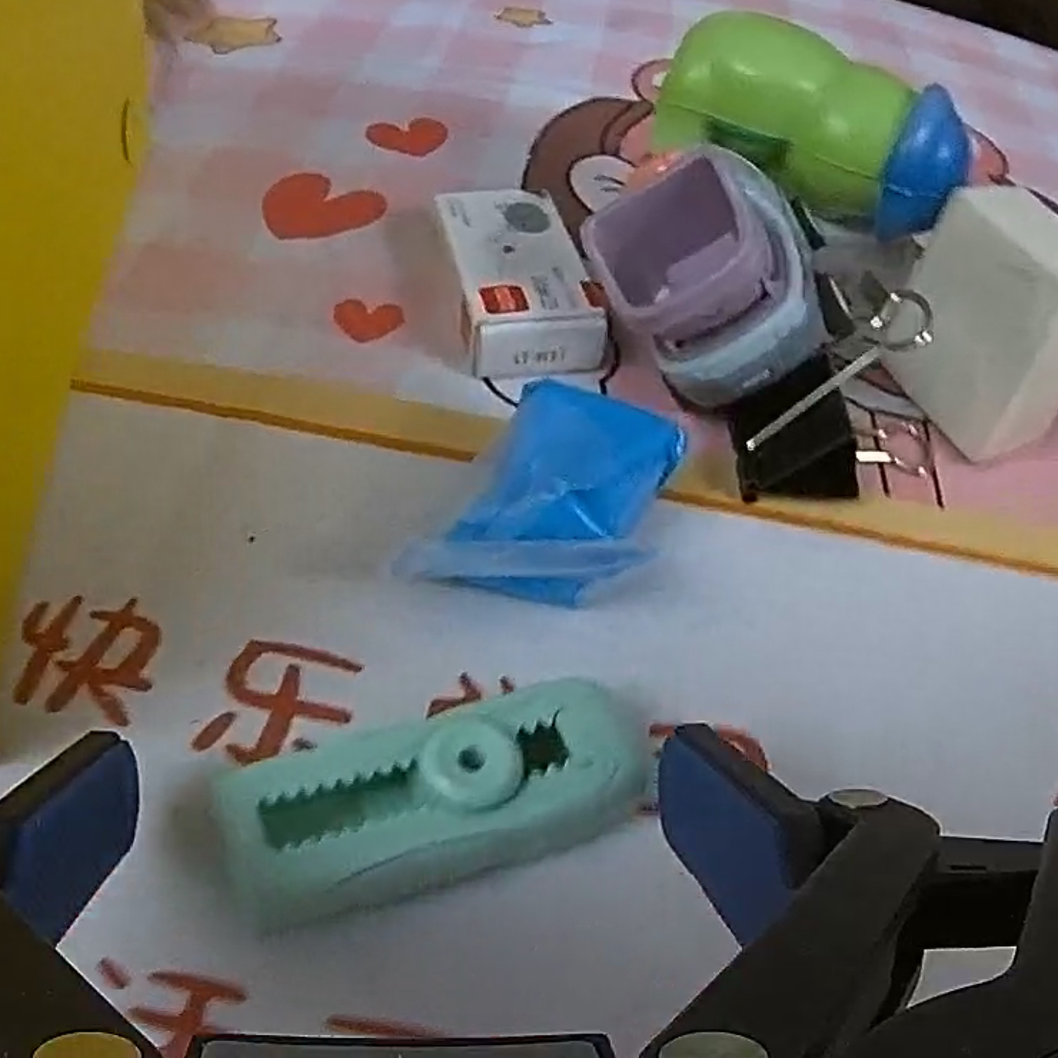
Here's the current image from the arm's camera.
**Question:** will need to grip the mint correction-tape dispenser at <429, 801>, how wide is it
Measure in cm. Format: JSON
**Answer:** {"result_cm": 2.6}

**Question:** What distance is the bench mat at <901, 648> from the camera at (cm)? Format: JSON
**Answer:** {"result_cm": 19.1}

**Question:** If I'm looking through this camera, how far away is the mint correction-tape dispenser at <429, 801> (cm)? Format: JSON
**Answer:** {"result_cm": 15.4}

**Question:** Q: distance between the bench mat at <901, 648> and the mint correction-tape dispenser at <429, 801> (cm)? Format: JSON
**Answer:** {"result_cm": 10.1}

